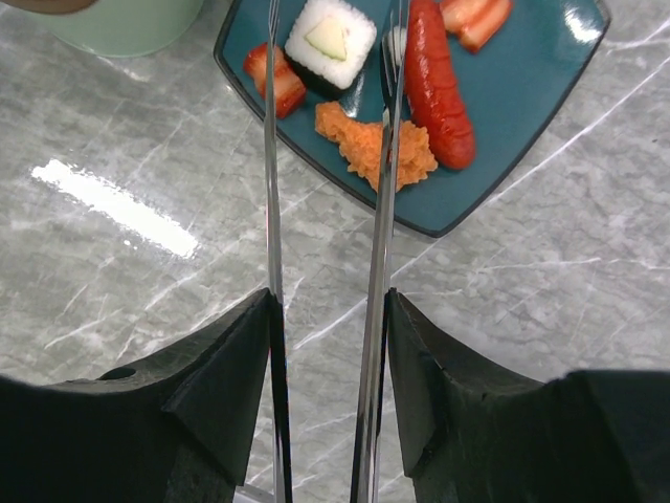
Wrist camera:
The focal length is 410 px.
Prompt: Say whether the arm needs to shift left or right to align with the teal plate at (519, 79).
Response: right

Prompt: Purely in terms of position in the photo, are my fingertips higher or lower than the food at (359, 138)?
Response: lower

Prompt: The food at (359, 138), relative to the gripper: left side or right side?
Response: right

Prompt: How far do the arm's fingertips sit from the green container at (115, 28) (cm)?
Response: 16.2 cm

